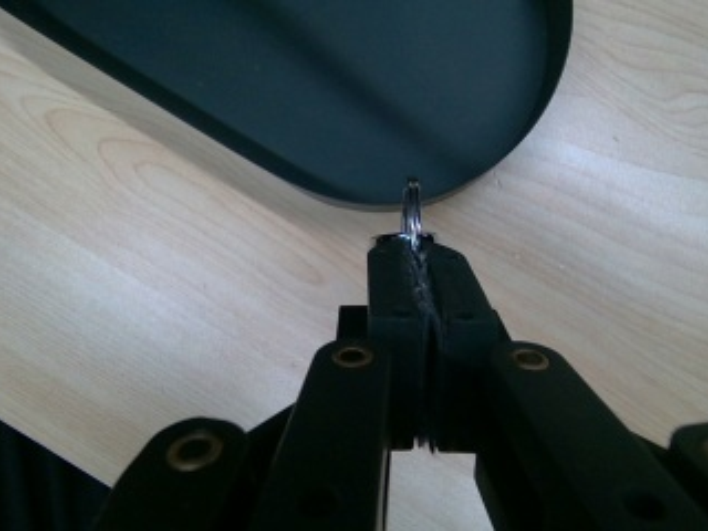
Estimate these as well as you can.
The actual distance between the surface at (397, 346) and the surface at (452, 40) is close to 18 cm.
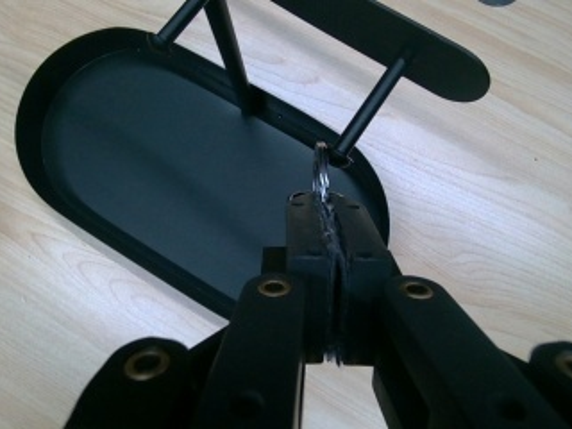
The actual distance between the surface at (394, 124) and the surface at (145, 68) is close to 21 cm.
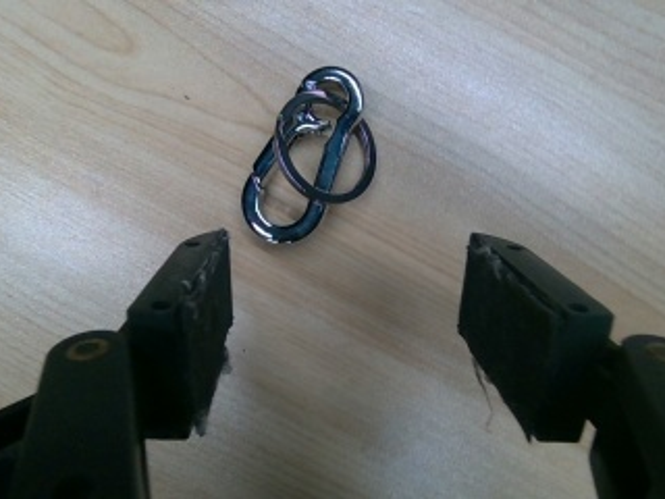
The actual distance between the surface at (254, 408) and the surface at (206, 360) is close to 6 cm.
